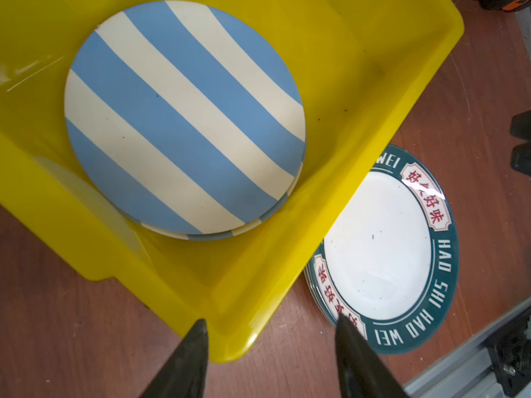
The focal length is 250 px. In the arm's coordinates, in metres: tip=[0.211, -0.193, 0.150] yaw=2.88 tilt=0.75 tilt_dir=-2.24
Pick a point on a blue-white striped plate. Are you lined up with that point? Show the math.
Blue-white striped plate: pixel (186, 109)
Spot straight below the gripper: (237, 297)
Gap right in the picture ≈ -0.036 m
Gap up in the picture ≈ 0.139 m
Picture right, in the arm's axes = (cos(yaw), sin(yaw)) = (cos(2.88), sin(2.88)) = (-0.966, 0.259)
Picture up, in the arm's axes = (-sin(yaw), cos(yaw)) = (-0.259, -0.966)
Move = gap right × picture right + gap up × picture up = -0.036 × (-0.966, 0.259) + 0.139 × (-0.259, -0.966) = (-0.001, -0.144) m
Target = tip + move = (0.211, -0.193) + (-0.001, -0.144) = (0.210, -0.337) m
Length of the move = √((-0.001)² + (-0.144)²) = 0.144 m
Lined up (within 0.02 m)? 0.144 ≥ 0.02, so no
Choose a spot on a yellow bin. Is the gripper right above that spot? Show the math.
Yellow bin: pixel (361, 24)
Spot straight below the gripper: (237, 297)
Gap right in the picture ≈ 0.171 m
Gap up in the picture ≈ 0.290 m
Picture right, in the arm's axes = (cos(yaw), sin(yaw)) = (cos(2.88), sin(2.88)) = (-0.966, 0.259)
Picture up, in the arm's axes = (-sin(yaw), cos(yaw)) = (-0.259, -0.966)
Move = gap right × picture right + gap up × picture up = 0.171 × (-0.966, 0.259) + 0.290 × (-0.259, -0.966) = (-0.240, -0.236) m
Target = tip + move = (0.211, -0.193) + (-0.240, -0.236) = (-0.029, -0.429) m
Length of the move = √((-0.240)² + (-0.236)²) = 0.337 m
Lined up (within 0.02 m)? 0.337 ≥ 0.02, so no
